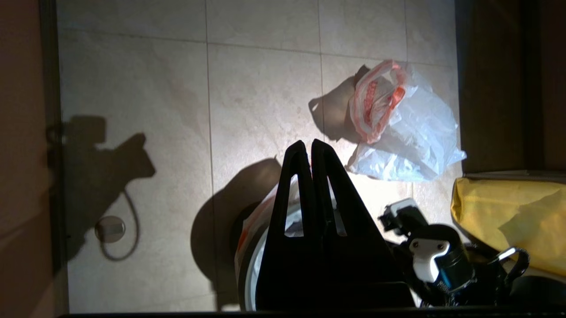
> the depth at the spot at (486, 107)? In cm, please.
99.9cm
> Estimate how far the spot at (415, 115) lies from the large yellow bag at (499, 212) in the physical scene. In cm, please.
49.1cm
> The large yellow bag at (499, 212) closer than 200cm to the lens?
yes
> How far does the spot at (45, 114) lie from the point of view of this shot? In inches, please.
22.1in
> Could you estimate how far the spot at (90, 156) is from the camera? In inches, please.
25.0in
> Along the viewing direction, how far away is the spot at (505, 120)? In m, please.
1.025m
